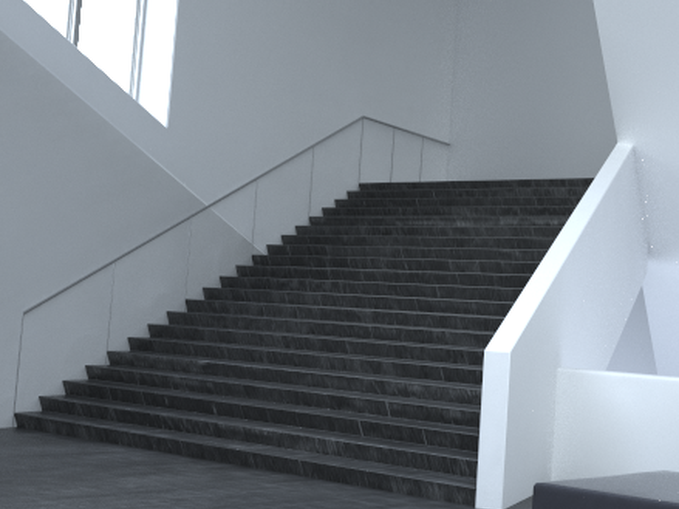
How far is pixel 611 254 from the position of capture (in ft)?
50.2

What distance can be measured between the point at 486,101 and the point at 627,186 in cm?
907

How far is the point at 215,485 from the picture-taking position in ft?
38.7

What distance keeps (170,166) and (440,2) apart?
8.62m

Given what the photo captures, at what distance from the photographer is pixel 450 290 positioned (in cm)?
1622

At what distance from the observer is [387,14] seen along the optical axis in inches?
913

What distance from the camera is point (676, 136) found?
15.7m

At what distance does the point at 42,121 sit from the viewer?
52.6ft

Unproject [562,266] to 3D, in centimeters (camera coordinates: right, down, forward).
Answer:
(209, 12, 1279)

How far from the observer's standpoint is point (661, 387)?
39.3 ft

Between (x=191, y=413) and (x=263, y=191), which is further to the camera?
(x=263, y=191)

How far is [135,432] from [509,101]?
12.3 meters

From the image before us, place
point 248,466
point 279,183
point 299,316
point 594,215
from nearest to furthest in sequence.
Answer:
point 248,466 → point 594,215 → point 299,316 → point 279,183

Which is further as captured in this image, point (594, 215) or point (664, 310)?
point (664, 310)

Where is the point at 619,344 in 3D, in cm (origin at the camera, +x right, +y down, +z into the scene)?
(463, 150, 2251)

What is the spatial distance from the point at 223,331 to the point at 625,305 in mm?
4850

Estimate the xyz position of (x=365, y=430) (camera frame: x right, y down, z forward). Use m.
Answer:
(0.26, 1.65, 13.07)

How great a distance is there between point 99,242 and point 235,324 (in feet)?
6.29

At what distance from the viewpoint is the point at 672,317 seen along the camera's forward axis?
749 inches

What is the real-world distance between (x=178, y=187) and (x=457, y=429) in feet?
23.3

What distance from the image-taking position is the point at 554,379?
12682mm

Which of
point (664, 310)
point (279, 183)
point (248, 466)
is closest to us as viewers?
point (248, 466)
